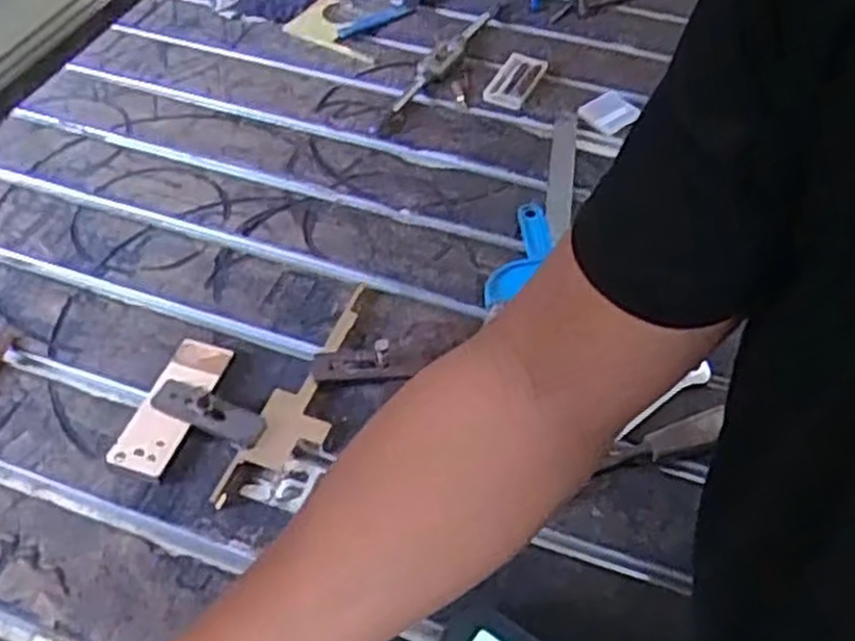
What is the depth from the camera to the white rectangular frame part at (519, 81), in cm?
101.7
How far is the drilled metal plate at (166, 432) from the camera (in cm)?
70.0
